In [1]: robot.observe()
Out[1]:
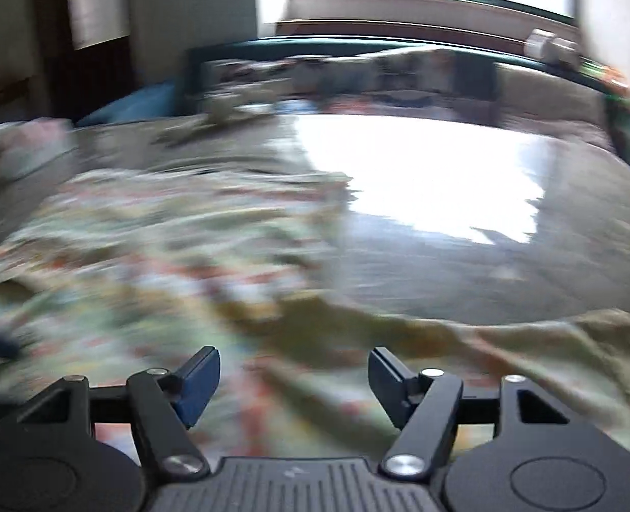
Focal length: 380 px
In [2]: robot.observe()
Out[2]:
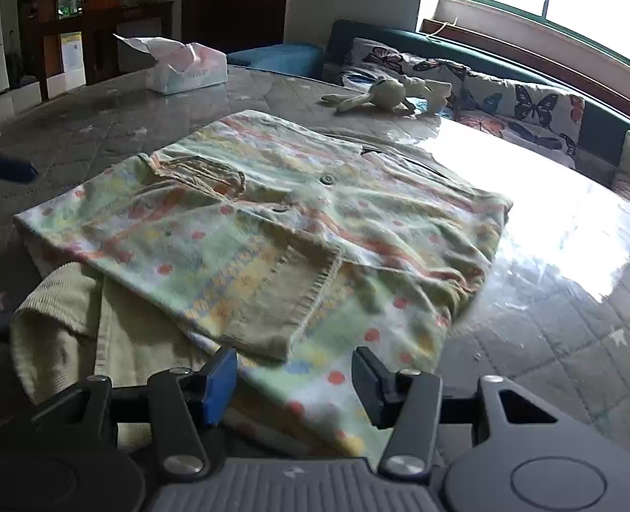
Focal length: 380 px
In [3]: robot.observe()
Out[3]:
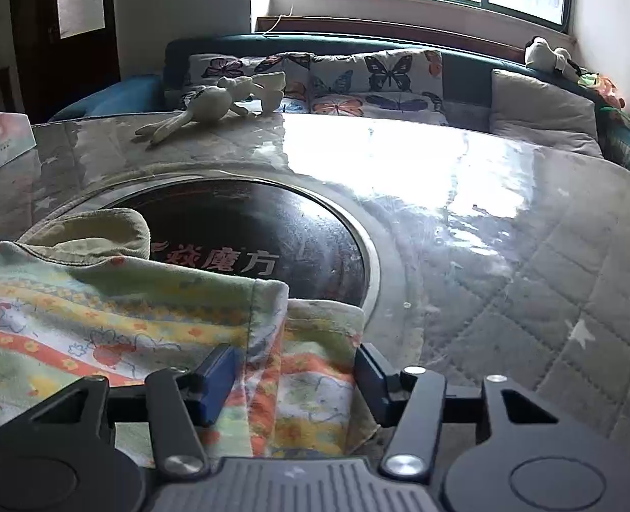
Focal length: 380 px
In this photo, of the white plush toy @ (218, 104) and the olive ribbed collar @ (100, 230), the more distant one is the white plush toy.
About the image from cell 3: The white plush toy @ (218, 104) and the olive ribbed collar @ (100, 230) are 27.9cm apart.
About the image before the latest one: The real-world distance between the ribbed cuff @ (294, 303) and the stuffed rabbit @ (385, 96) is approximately 44.4cm.
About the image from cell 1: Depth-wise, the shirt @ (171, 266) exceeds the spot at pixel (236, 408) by 10.0cm.
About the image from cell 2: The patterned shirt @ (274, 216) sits 28.6cm from the camera.
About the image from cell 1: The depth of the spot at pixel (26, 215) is 34.9cm.
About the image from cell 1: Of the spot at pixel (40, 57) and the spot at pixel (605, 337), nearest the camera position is the spot at pixel (605, 337).
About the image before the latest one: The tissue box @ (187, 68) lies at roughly 52.4cm from the camera.
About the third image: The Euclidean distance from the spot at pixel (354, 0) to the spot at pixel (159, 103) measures 133.9cm.
